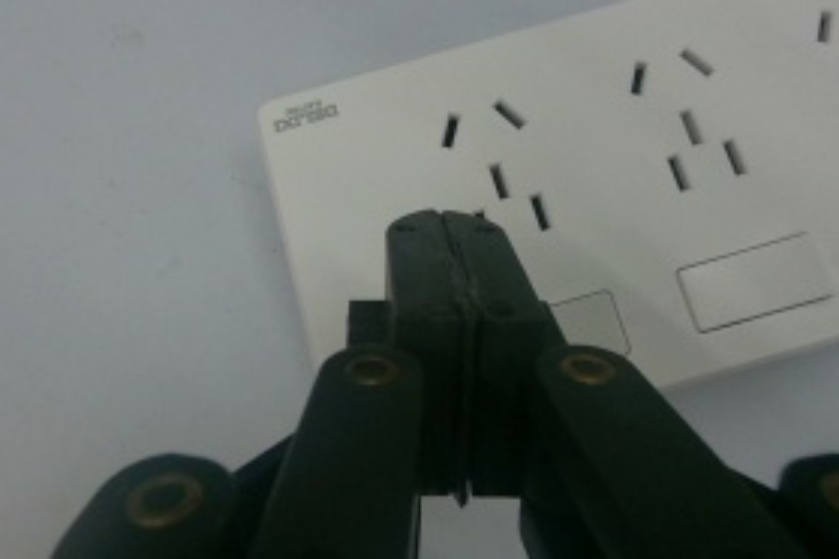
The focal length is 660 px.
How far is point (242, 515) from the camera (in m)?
0.060
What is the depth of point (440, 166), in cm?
14.7
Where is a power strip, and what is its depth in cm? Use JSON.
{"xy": [708, 154], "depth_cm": 14.3}
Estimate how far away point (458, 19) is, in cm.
18.1
